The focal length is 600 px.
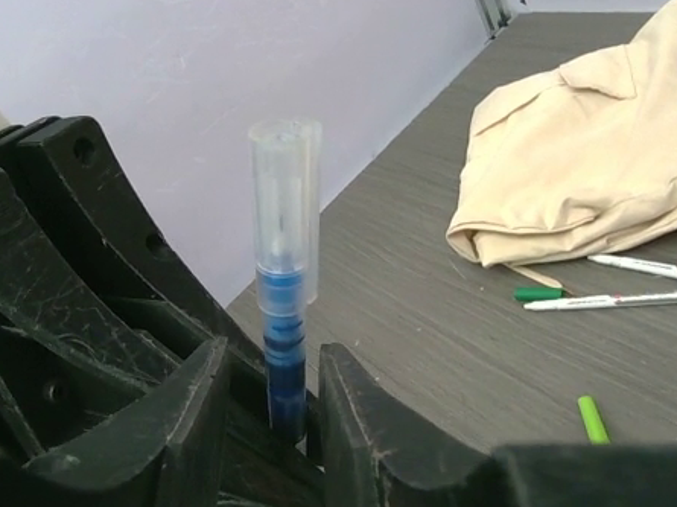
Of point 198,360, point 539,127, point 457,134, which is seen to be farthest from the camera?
point 457,134

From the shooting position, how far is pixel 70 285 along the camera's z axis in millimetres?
142

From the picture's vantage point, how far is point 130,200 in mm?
166

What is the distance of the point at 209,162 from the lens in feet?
2.568

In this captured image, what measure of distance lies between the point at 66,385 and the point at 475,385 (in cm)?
43.0

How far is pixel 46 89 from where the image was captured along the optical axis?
64.6 cm

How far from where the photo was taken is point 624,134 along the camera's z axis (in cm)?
59.3

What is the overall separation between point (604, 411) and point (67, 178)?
43.9cm

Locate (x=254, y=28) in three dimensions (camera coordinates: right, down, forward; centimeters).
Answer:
(-10.7, -28.4, 76.1)

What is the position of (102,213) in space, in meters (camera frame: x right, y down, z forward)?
(-0.064, -0.011, 0.157)

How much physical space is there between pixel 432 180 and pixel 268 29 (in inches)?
11.20

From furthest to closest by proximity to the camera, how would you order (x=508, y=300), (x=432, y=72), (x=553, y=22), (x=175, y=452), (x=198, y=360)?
(x=432, y=72) → (x=553, y=22) → (x=508, y=300) → (x=198, y=360) → (x=175, y=452)

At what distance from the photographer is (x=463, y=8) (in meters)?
0.933

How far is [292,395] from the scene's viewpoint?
0.474 feet

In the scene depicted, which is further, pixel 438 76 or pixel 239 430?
pixel 438 76

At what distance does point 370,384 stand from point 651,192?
49.5 cm

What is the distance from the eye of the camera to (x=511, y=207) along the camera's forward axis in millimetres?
589

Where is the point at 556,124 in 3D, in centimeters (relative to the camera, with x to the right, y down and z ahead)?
(21.8, -13.0, 63.2)

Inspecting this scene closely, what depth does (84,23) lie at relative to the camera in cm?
64.9

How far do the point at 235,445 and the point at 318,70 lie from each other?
747 mm

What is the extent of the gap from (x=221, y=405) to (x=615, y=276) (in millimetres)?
499

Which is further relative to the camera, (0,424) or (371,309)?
(371,309)
